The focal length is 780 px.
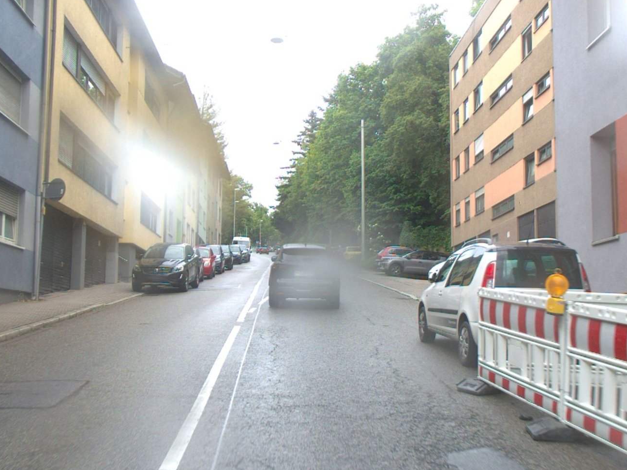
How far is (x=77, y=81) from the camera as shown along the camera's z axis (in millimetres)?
24293

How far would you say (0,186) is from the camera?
727 inches

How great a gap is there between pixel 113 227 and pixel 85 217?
396cm

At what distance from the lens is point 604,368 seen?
236 inches

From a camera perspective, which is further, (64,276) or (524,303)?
(64,276)

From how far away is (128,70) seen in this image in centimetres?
3222

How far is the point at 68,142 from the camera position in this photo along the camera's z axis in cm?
2454

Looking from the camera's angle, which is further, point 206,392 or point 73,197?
point 73,197

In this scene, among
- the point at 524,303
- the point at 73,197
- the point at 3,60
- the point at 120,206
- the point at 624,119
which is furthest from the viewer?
the point at 120,206

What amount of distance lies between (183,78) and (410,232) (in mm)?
20336

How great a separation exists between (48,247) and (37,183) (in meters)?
3.26

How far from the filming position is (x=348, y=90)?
245ft

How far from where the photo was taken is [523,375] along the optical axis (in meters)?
7.58

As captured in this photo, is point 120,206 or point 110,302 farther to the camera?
point 120,206

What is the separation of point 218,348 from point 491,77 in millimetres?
31402

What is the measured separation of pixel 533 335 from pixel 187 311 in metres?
12.5

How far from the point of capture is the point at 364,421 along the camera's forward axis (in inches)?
273

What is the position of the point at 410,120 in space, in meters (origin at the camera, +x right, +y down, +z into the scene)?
(6.54, -7.37, 52.99)

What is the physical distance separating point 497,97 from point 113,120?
1951 cm

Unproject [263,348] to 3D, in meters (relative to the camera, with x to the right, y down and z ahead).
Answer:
(-0.75, 1.63, 11.72)

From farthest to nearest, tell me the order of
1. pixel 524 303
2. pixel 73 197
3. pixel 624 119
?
1. pixel 73 197
2. pixel 624 119
3. pixel 524 303

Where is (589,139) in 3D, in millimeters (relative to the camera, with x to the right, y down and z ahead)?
(4838, -1598, 13820)

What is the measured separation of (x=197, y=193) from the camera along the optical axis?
199ft
